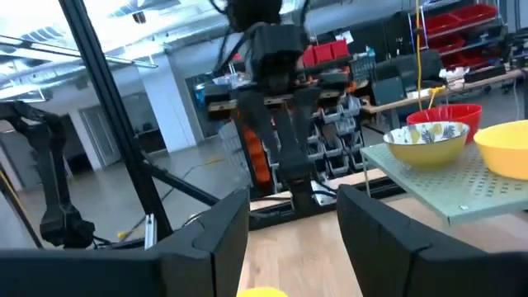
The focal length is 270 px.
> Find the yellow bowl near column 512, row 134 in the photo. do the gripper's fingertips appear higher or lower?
lower
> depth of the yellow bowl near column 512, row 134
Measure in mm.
355 millimetres
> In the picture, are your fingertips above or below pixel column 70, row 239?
above
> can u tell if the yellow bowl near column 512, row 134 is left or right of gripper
right
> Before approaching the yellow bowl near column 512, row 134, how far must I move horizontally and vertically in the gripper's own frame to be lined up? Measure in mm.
323 millimetres right; 50 millimetres down
